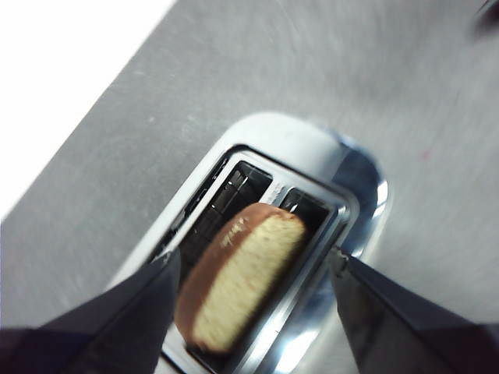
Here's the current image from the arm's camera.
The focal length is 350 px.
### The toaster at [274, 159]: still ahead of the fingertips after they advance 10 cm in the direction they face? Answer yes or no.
Yes

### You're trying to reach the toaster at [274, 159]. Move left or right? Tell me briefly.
Hmm, right.

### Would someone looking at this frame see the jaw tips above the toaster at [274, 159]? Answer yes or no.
No.

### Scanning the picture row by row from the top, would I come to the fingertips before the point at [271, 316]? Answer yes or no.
Yes.

